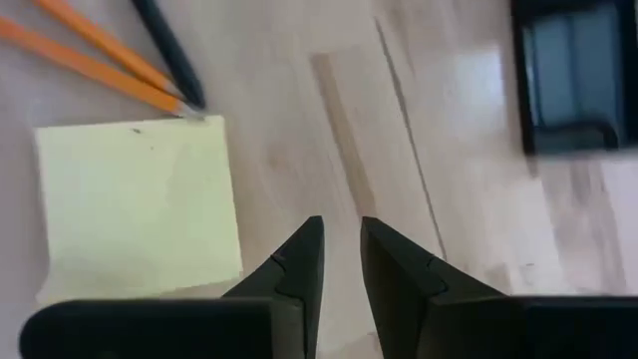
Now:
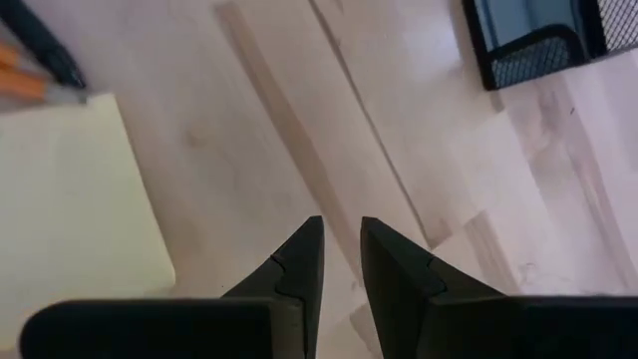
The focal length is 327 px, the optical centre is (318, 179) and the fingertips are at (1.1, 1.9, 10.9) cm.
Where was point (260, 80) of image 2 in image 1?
[336, 119]
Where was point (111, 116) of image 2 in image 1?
[219, 132]
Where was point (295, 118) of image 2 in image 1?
[357, 153]
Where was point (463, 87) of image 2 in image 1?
[504, 148]
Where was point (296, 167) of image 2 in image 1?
[351, 194]
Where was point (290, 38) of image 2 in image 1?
[366, 89]
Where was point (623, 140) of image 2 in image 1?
out of view
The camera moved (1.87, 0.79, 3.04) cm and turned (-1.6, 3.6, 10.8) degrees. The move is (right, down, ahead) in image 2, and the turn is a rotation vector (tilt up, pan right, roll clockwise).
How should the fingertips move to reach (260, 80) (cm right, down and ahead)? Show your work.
Match in image 1: (336, 119)
Lens distortion: small
Corrected for the turn = (336, 119) rotated by (1.6, -3.6, -10.8) degrees = (303, 109)
Shift in x = 303 - 260 = 43 px
Pixels from centre = 303 - 318 = -15 px
Depth = (focal length × move right - pixels from centre × move ahead) / shift = (327 × 1.87 - (-15) × 3.04) / 43 = (611.49 - (-45.6)) / 43 = 657.09 / 43 = 15.3 cm
Right of the camera = (x - centre x) × depth / focal length = (260 - 318) × 15.3 / 327 = -2.7 cm
Down from the camera = (y - centre y) × depth / focal length = (80 - 179) × 15.3 / 327 = -4.6 cm
From the fingertips = (right, down, depth) - fingertips = (-2.7, -4.6, 15.3) - (1.1, 1.9, 10.9) = (-3.8, -6.5, 4.4) cm
Would closing now pinch that exact spot? no
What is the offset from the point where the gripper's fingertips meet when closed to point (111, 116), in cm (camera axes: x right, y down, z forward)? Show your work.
Match in image 1: (219, 132)
Lens distortion: small
Corrected for the turn = (219, 132) rotated by (1.6, -3.6, -10.8) degrees = (188, 143)
Shift in x = 188 - 111 = 77 px
Pixels from centre = 188 - 318 = -130 px
Depth = (focal length × move right - pixels from centre × move ahead) / shift = (327 × 1.87 - (-130) × 3.04) / 77 = (611.49 - (-395.2)) / 77 = 1006.69 / 77 = 13.1 cm
Right of the camera = (x - centre x) × depth / focal length = (111 - 318) × 13.1 / 327 = -8.3 cm
Down from the camera = (y - centre y) × depth / focal length = (116 - 179) × 13.1 / 327 = -2.5 cm
From the fingertips = (right, down, depth) - fingertips = (-8.3, -2.5, 13.1) - (1.1, 1.9, 10.9) = (-9.4, -4.4, 2.2) cm
Would closing now pinch that exact spot? no
